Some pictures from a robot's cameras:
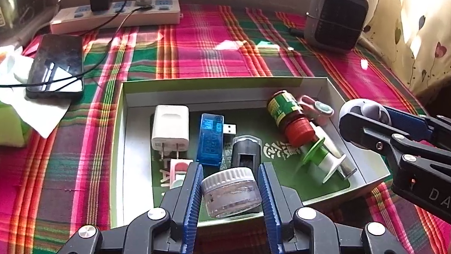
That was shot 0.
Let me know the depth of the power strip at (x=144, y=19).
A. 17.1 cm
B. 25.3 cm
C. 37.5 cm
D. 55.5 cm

C

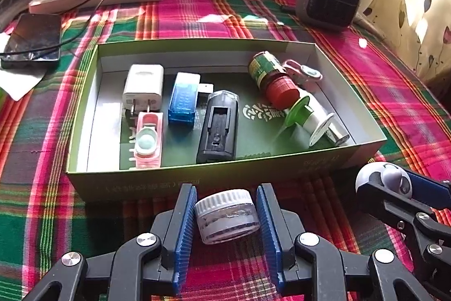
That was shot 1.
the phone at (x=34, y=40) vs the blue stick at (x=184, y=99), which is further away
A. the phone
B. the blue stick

A

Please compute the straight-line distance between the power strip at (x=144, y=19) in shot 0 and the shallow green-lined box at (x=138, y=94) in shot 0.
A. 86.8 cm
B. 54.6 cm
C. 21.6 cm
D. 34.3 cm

C

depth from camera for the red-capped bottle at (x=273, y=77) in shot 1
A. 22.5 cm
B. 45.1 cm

A

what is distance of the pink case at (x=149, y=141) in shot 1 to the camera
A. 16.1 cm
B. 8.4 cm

A

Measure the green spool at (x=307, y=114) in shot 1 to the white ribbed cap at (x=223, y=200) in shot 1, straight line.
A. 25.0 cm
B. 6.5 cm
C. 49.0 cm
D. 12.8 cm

D

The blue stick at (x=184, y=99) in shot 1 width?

2.2 cm.

